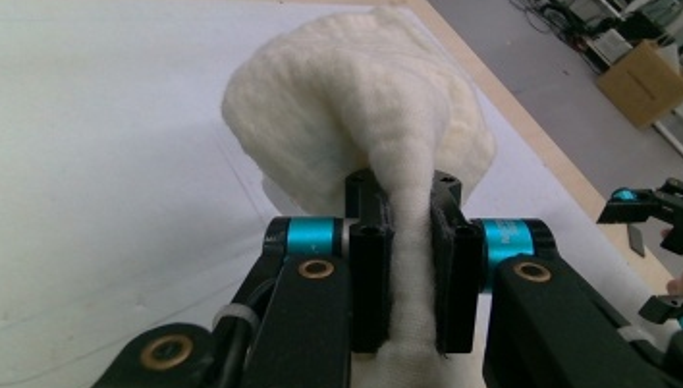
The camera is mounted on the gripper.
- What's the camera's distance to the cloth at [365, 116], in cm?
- approximately 9cm
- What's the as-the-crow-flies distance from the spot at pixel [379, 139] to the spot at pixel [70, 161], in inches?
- approximately 8in
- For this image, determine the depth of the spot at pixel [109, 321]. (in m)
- approximately 0.19m
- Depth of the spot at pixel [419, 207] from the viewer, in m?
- approximately 0.09m
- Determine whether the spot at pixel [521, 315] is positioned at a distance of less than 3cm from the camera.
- no
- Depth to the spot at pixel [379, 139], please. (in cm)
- approximately 9cm
